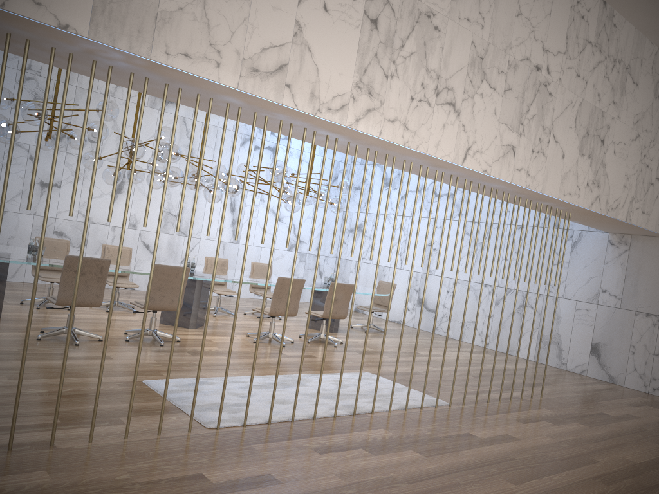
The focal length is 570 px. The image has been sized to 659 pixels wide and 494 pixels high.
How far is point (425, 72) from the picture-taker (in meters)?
5.07

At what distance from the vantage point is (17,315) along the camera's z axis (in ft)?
24.5

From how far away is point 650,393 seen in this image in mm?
9025

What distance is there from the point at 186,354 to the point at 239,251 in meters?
6.64

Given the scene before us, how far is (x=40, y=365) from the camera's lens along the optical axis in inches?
212

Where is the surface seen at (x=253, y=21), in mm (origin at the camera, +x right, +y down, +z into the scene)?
(-526, -1556, 3937)

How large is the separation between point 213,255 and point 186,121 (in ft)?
9.82

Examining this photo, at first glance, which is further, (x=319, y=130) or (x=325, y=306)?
(x=325, y=306)

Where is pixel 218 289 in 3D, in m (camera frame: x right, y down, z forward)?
(-1.99, 0.75, 10.22)

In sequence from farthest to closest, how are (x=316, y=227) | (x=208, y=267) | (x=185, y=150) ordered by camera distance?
1. (x=316, y=227)
2. (x=185, y=150)
3. (x=208, y=267)

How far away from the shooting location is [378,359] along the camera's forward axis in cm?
832

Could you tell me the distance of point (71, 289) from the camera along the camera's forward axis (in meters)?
6.36

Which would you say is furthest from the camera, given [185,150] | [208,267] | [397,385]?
[185,150]

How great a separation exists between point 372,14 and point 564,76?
9.91 feet

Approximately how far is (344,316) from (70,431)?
5.50 meters

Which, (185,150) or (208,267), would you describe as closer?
(208,267)

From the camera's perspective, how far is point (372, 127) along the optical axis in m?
4.74

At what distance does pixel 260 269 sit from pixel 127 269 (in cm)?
399

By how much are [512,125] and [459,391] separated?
327cm

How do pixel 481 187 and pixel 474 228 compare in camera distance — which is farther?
pixel 474 228

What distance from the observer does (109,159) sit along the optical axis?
1121cm

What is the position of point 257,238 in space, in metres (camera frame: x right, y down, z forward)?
(-1.71, -0.19, 13.56)

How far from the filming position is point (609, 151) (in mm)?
7414
